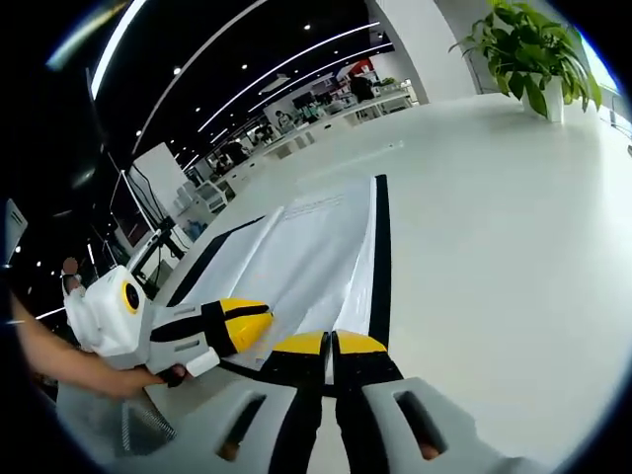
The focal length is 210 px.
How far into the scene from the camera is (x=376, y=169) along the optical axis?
365 millimetres

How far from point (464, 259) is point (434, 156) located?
9.37 inches

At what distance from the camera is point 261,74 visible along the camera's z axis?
3764 millimetres

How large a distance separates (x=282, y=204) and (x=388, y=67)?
6.60 meters

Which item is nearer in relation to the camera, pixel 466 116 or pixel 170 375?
pixel 170 375

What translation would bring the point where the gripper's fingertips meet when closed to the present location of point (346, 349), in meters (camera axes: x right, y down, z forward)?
(0.006, -0.014, -0.042)

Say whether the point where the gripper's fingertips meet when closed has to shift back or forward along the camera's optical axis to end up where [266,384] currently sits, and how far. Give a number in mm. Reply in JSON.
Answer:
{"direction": "back", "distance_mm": 68}

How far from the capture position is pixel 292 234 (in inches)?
11.55

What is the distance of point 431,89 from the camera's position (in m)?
1.75

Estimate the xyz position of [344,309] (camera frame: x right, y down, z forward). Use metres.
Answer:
(0.015, 0.053, 0.157)

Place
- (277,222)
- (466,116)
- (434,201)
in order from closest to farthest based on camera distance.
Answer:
1. (434,201)
2. (277,222)
3. (466,116)

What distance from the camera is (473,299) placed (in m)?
0.12

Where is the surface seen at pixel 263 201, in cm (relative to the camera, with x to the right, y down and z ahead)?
(-17.2, -11.1, 56.3)

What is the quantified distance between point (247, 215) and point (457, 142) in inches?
20.97

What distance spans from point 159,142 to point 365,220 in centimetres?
551.8

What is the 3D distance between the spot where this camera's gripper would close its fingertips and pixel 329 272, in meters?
0.08

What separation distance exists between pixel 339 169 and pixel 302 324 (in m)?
0.38

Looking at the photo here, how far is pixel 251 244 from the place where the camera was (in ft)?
1.14

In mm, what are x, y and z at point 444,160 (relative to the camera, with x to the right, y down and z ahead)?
(195, -131, 279)

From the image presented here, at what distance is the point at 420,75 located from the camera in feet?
5.47

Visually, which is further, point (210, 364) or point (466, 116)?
point (466, 116)

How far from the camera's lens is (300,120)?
4.98 meters

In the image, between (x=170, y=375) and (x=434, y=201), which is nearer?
(x=170, y=375)

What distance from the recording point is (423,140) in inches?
15.12

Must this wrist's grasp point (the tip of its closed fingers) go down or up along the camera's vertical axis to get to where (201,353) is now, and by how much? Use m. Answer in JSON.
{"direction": "down", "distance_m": 0.029}

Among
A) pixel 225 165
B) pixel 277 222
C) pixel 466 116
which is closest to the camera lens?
pixel 277 222

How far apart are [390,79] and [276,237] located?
5386 mm
